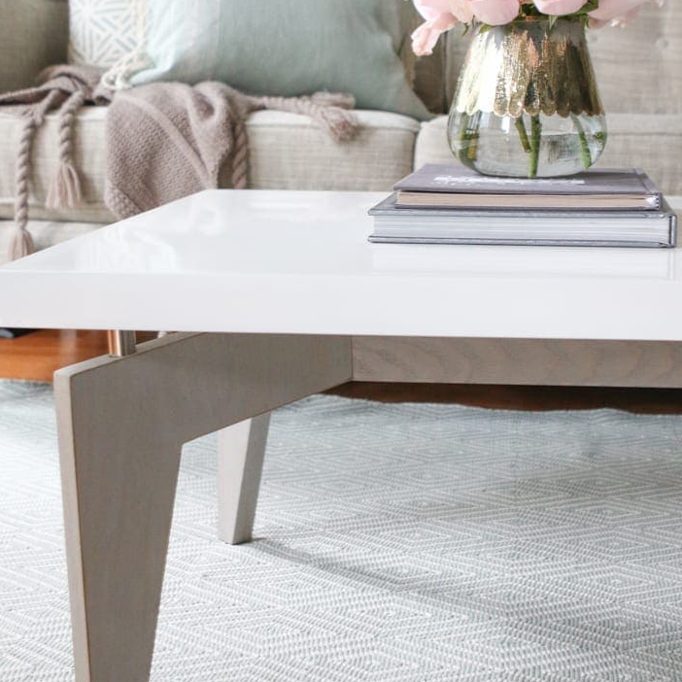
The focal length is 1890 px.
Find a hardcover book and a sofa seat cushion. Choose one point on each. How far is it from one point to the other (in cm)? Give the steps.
Hardcover book: pixel (526, 189), depth ≈ 189.9 cm
Sofa seat cushion: pixel (267, 159), depth ≈ 273.9 cm
Offset in the image plane ≈ 27.7 cm
Depth offset = 273.9 − 189.9 = 84.0 cm
Distance = √(offset in the image plane² + depth offset²) = √(27.7² + 84.0²) = 88.4 cm
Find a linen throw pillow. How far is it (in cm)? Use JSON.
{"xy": [272, 19], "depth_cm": 292.4}
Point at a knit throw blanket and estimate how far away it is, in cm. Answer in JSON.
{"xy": [138, 142], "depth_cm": 270.6}
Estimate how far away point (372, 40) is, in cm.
299.3
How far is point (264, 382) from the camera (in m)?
1.954
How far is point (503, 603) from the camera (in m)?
2.077
